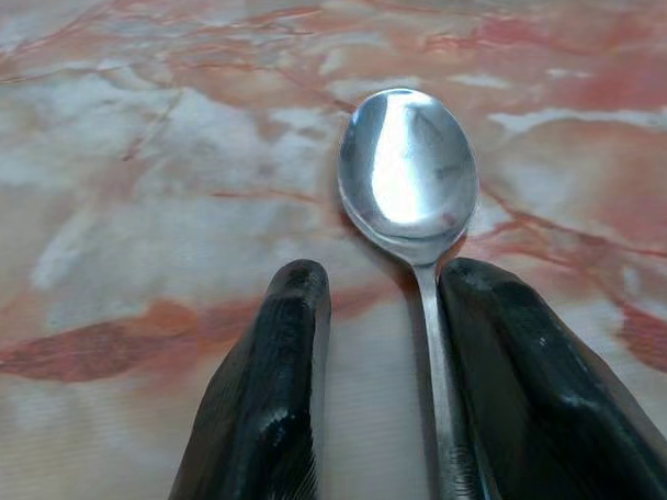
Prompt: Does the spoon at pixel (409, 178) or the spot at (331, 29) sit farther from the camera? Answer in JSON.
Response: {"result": "spot at (331, 29)"}

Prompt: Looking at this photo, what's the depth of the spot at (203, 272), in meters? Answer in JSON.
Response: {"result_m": 0.125}

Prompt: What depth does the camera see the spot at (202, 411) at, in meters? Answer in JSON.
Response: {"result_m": 0.069}

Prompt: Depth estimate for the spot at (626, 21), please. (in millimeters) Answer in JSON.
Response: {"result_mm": 203}

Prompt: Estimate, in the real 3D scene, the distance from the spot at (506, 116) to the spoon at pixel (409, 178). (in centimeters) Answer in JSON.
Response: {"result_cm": 5.6}

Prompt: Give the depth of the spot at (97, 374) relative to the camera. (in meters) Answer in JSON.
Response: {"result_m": 0.108}

